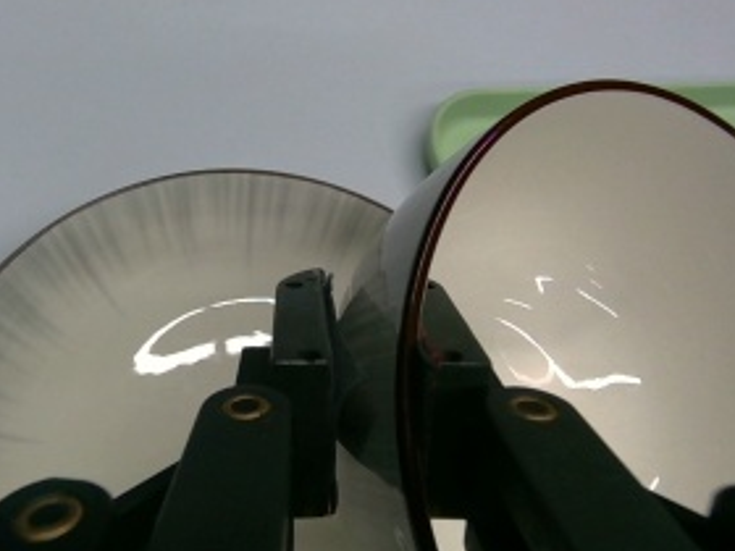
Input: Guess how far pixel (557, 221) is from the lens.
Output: 17.4 cm.
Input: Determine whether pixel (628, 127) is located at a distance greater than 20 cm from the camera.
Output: no
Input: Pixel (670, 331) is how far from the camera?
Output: It's about 19.0 cm away.
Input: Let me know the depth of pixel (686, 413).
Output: The depth is 19.2 cm.
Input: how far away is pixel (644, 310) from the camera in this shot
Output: 18.9 cm or so.
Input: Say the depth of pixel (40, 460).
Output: Approximately 19.3 cm.
